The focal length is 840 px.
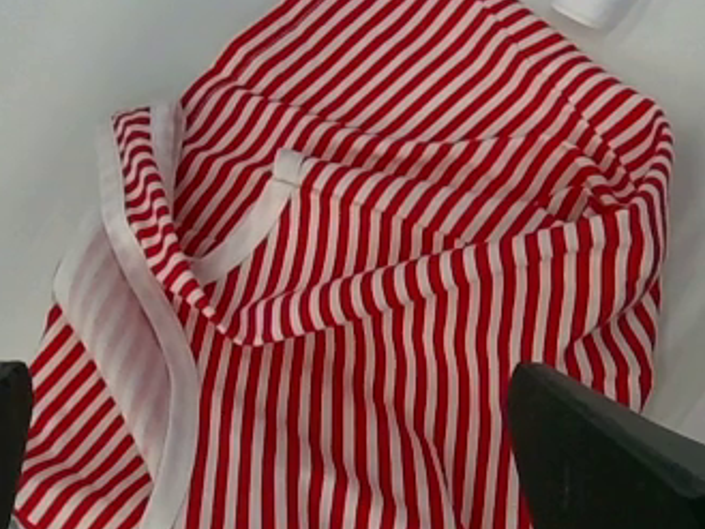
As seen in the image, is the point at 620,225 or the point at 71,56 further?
the point at 71,56

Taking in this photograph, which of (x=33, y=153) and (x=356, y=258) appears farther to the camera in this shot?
(x=33, y=153)

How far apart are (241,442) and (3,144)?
229 millimetres

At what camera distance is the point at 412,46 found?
0.41 metres

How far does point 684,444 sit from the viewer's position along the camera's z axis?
0.353ft

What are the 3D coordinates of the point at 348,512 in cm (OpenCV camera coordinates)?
(-0.2, 9.2, 30.9)

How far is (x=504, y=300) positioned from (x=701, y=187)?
105 millimetres

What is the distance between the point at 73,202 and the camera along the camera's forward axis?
0.42 m

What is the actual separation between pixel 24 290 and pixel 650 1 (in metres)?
0.33

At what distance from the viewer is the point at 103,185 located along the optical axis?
386 millimetres

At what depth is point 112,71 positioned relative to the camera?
0.44 meters

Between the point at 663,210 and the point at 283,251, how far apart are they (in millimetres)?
158

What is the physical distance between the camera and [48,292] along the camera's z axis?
0.42m

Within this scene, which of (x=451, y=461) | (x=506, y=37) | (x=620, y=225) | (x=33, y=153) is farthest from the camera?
(x=33, y=153)

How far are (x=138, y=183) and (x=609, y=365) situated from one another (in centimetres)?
21.8

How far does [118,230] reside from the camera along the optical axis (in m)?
0.38

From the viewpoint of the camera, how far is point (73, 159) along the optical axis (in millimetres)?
430

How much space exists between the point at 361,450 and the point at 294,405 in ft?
0.12

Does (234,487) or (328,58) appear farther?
(328,58)

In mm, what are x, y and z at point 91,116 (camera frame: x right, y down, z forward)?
(-138, -78, 433)

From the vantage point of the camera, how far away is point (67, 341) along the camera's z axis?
366mm

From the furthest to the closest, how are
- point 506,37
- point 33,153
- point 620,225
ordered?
point 33,153 > point 506,37 > point 620,225

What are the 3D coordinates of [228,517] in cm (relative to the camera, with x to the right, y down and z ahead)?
(-4.6, 9.3, 30.5)
